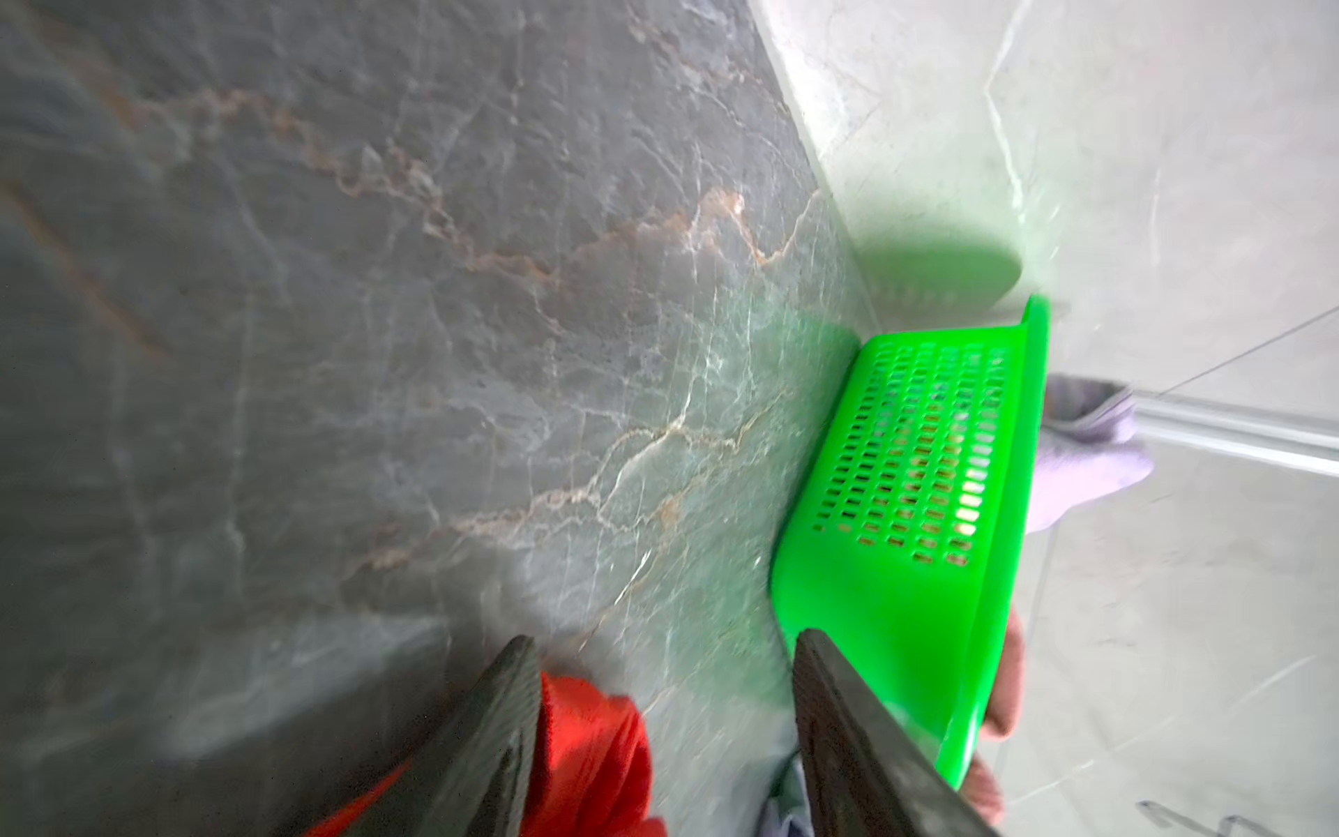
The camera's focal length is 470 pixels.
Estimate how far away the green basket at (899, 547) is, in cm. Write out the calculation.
Real size ~ 10.2 cm
Edge pixels: (797, 503), (1021, 546)
Size in pixels = sqrt((1021 - 797)**2 + (546 - 503)**2) = 228 px
Distance from the camera = focal length * real size / size in pixels = 470 * 10.2 / 228 = 21.0 cm
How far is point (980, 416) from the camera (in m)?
0.239
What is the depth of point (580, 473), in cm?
11.2
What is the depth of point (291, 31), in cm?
5.5
